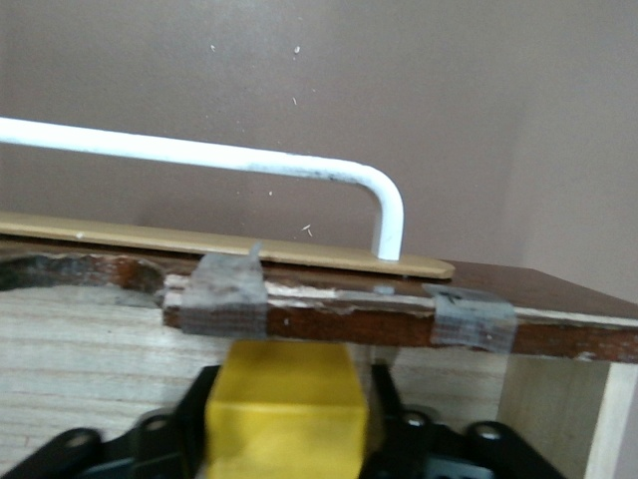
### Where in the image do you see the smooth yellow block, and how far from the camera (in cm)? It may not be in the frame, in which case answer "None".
[284, 415], 11.7 cm

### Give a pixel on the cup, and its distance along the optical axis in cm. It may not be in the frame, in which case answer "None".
None

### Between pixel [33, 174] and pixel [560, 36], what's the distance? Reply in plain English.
Roughly 37.5 cm in a straight line.

